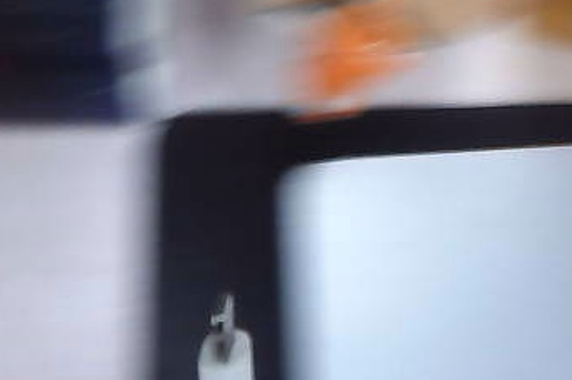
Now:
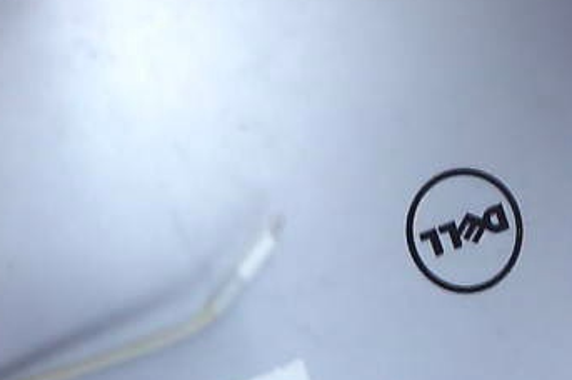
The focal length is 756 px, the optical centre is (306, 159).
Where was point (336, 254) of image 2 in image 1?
out of view
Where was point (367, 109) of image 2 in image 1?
out of view
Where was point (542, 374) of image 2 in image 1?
out of view
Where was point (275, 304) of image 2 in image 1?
out of view
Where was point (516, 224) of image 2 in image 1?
out of view
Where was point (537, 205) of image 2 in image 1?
out of view
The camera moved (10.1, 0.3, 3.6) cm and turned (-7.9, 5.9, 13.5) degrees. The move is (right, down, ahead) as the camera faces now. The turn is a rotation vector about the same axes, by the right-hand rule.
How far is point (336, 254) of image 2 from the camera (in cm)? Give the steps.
In image 1: out of view, so can't triangulate
Estimated depth ~ 24.4 cm
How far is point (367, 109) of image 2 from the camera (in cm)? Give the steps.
In image 1: out of view, so can't triangulate
Estimated depth ~ 25.1 cm
